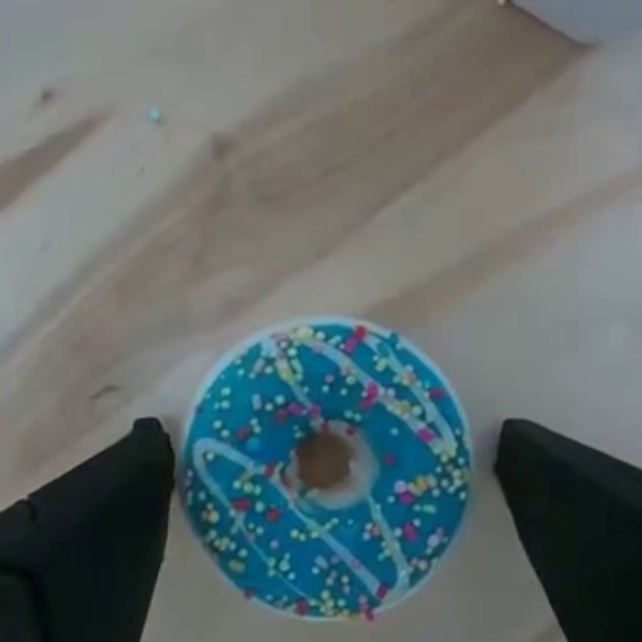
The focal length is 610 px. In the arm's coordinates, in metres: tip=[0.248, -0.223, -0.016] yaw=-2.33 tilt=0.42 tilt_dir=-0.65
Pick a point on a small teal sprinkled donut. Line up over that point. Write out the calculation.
Small teal sprinkled donut: pixel (327, 437)
Spot straight below the gripper: (341, 443)
Offset right in the image ≈ -0.002 m
Offset up in the image ≈ 0.002 m
Image right, in the arm's axes = (cos(yaw), sin(yaw)) = (cos(-2.33), sin(-2.33)) = (-0.688, -0.725)
Image up, in the arm's axes = (-sin(yaw), cos(yaw)) = (0.725, -0.688)
Move = offset right · image right + offset up · image up = -0.002 · (-0.688, -0.725) + 0.002 · (0.725, -0.688) = (0.003, 0.000) m
New position = tip + move = (0.248, -0.223) + (0.003, 0.000) = (0.251, -0.223) m
Distance to move = √(0.003² + 0.000²) = 0.003 m
Lined up before the move (within 0.02 m)? 0.003 < 0.02, so yes
